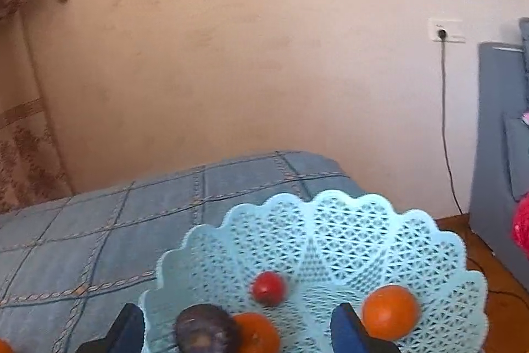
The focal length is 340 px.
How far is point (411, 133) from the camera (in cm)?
116.1
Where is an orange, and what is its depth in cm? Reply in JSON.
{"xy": [389, 313], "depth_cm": 19.0}
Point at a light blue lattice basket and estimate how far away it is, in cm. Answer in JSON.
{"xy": [337, 246], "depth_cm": 27.8}
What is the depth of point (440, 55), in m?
1.001
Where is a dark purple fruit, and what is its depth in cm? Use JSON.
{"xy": [206, 330], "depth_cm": 18.1}
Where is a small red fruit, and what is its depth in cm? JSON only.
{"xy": [270, 288], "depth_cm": 24.9}
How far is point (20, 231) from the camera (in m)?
0.476
